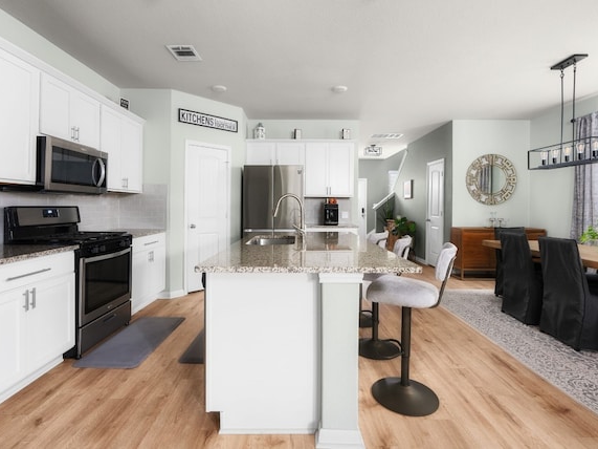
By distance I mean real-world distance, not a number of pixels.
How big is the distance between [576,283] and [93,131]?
437 cm

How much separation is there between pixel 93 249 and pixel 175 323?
3.66 ft

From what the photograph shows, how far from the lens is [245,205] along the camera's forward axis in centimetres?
495

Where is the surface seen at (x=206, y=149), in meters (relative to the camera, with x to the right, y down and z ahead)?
(-1.24, -1.01, 4.63)

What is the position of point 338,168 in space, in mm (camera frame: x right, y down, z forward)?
(628, -886, 5460)

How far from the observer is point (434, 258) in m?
6.65

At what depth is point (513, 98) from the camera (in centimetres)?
461

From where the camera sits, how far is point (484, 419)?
1867mm

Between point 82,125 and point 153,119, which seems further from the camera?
point 153,119

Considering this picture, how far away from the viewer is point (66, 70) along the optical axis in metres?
3.31

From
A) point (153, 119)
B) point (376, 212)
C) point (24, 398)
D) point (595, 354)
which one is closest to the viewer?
point (24, 398)

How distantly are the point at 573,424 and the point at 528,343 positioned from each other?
120cm

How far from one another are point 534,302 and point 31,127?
451cm

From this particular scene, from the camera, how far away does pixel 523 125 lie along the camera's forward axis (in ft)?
18.7

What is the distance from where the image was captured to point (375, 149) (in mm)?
8290

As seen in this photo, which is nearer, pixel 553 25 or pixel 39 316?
pixel 39 316

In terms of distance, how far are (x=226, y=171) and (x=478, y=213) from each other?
13.6 ft

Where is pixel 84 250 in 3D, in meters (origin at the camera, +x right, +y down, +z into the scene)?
(-1.62, 0.19, 2.59)

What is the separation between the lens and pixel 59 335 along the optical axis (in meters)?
2.38

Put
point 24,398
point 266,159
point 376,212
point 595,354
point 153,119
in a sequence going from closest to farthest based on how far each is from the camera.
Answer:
point 24,398 < point 595,354 < point 153,119 < point 266,159 < point 376,212

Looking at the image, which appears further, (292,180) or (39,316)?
(292,180)

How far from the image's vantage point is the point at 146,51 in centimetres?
328

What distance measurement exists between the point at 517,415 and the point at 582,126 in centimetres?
437
